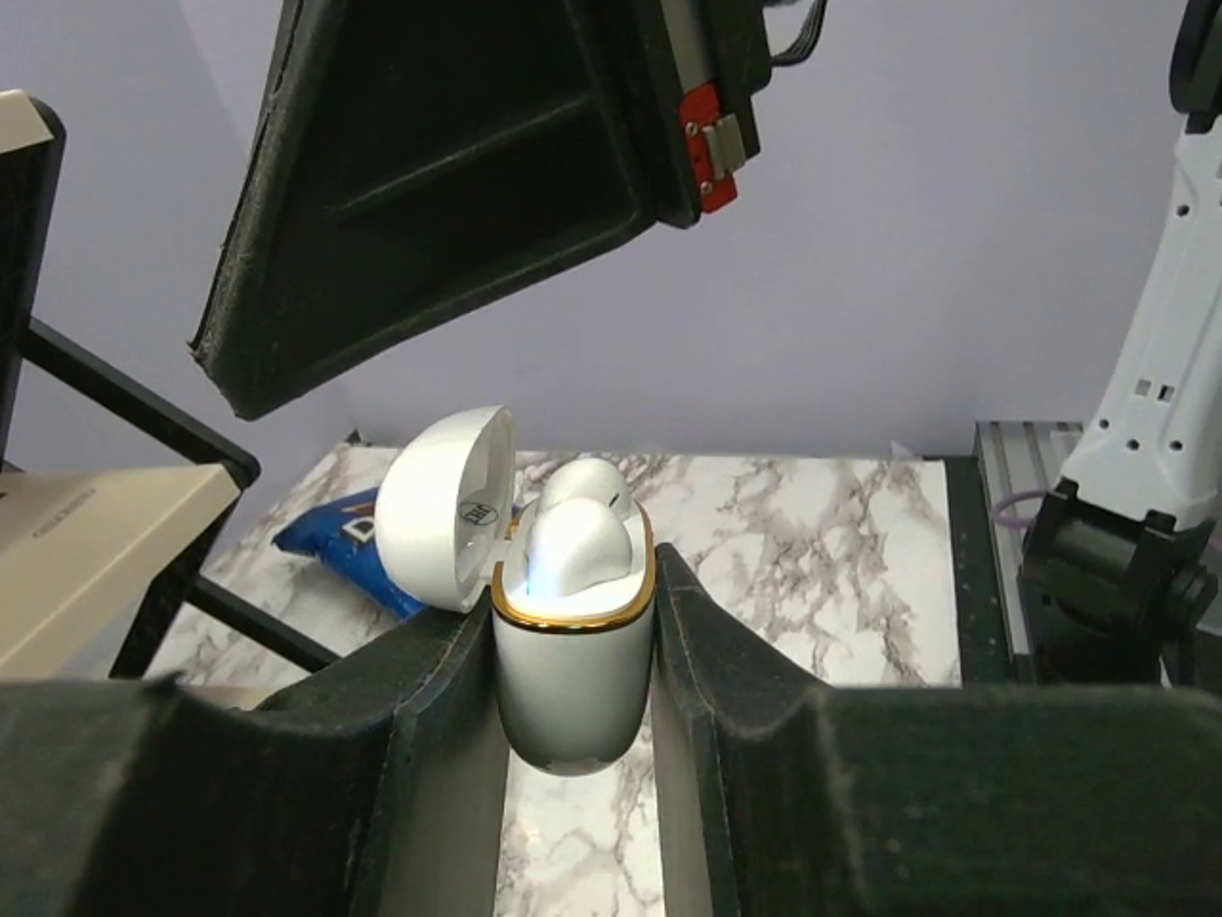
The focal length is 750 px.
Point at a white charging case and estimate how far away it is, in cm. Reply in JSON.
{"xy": [575, 654], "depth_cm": 9.7}
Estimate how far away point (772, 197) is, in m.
0.664
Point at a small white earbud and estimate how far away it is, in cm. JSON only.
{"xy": [579, 545], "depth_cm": 10.3}
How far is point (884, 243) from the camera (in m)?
0.658
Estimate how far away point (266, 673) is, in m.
0.621
